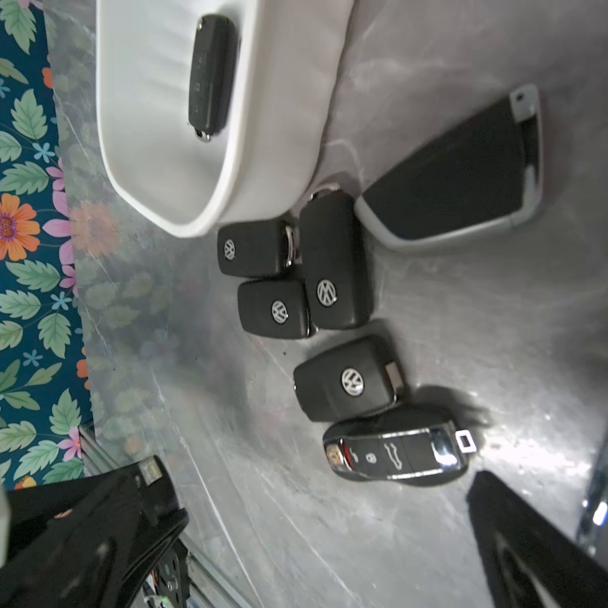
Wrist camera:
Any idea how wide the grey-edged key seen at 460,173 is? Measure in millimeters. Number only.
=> 39
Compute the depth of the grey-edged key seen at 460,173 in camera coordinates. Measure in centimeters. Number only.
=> 12.3
